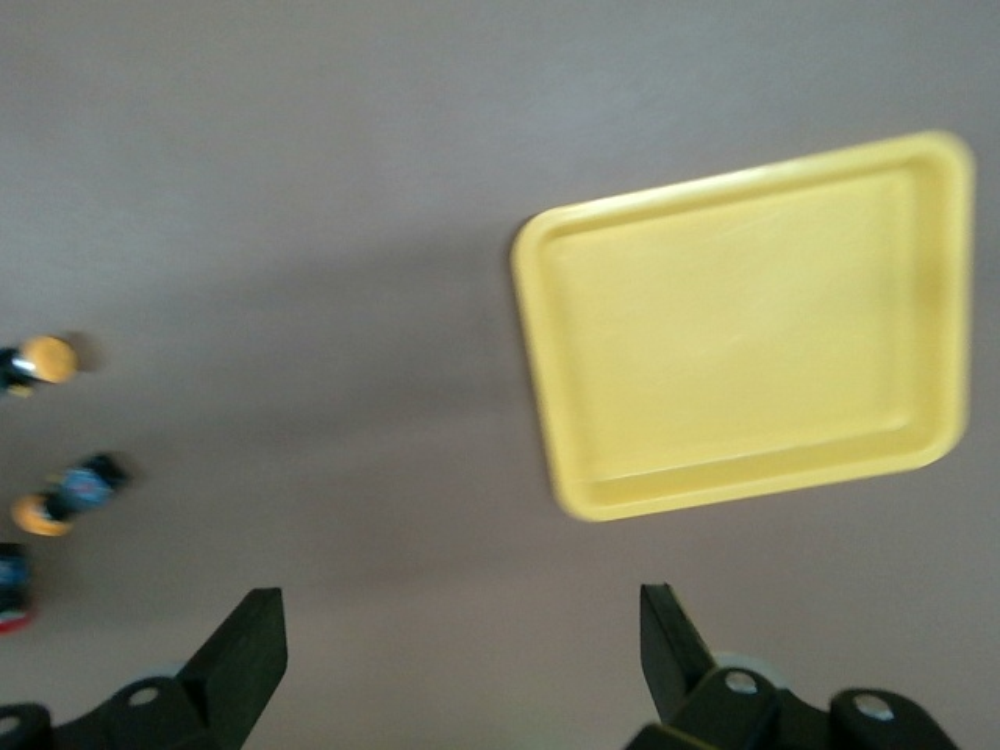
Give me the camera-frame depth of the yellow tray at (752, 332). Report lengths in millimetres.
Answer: Maybe 496 millimetres.
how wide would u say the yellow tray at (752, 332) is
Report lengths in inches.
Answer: That'd be about 13.3 inches.
